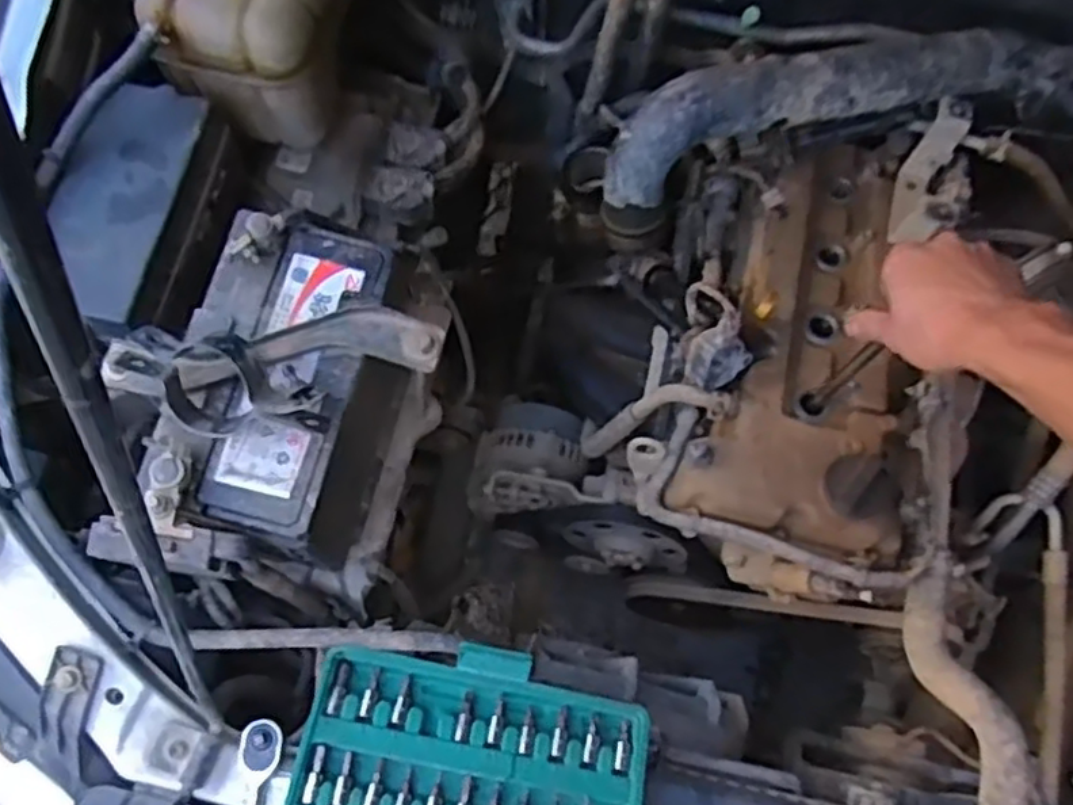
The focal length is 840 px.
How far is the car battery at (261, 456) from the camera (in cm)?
70.5
